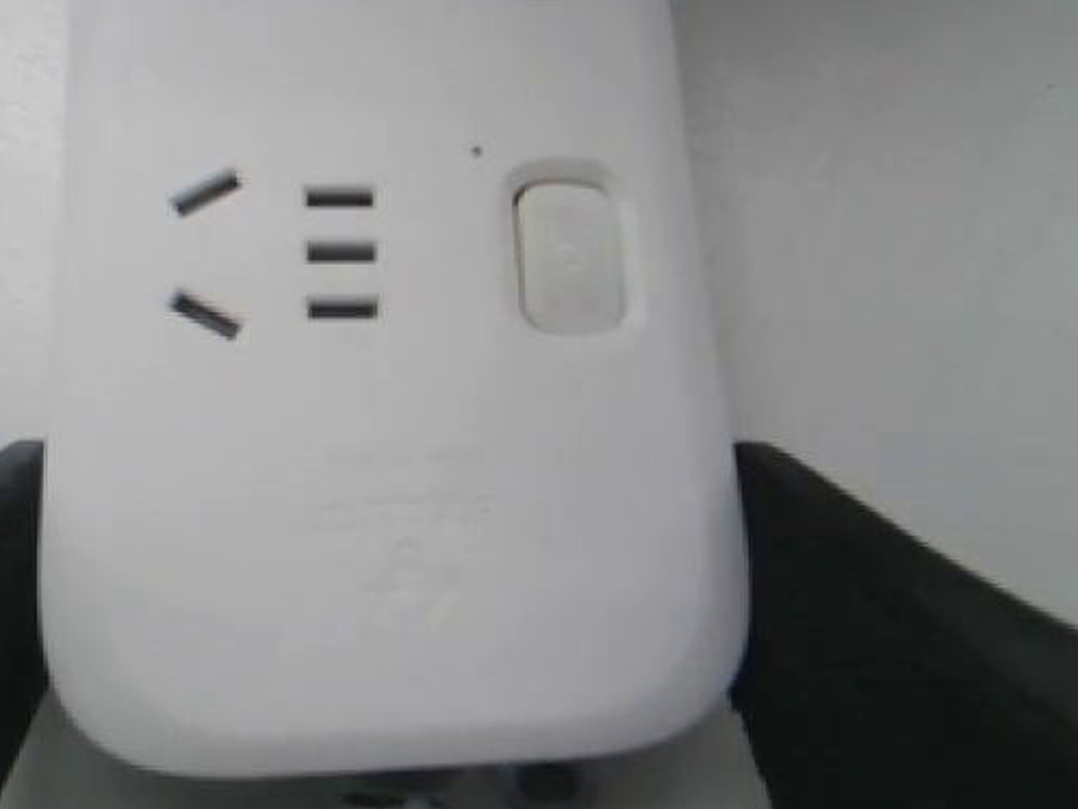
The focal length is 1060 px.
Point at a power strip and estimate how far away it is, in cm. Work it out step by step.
Pixel: (393, 495)
Opposite edges: (59, 291), (703, 291)
Span in the image = 703 - 59 = 644 px
Physical span ~ 6.8 cm
Distance from the camera = focal length * physical span / span in the image = 1060 * 6.8 / 644 = 11.2 cm
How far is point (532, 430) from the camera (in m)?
0.11
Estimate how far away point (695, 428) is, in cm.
10.9
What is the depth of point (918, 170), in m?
0.16
